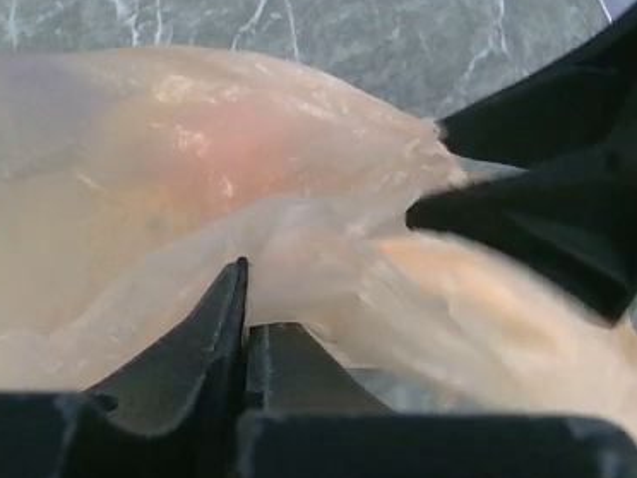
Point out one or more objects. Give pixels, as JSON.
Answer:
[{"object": "film", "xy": [77, 199]}]

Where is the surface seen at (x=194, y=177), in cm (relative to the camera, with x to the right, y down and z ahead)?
(-6.7, -3.3, 35.9)

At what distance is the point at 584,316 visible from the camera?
0.233 meters

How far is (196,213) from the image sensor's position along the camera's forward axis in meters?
0.357

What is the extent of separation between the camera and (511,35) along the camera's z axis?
0.588 meters

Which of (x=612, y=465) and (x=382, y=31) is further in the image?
(x=382, y=31)

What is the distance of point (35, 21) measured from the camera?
14.18 inches

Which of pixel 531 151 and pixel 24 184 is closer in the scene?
pixel 531 151

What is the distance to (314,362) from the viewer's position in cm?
9.3

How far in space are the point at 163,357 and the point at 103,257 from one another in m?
0.270

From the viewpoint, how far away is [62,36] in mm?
367

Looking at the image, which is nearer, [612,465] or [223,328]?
[612,465]

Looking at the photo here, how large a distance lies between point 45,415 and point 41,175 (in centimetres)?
33.7

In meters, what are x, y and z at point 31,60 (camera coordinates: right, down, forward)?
(-0.157, -0.098, 0.354)

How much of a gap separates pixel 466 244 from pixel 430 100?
29.3cm

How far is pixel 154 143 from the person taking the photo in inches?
14.22

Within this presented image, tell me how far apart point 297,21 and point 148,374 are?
41.2cm

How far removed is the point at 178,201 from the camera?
1.179ft
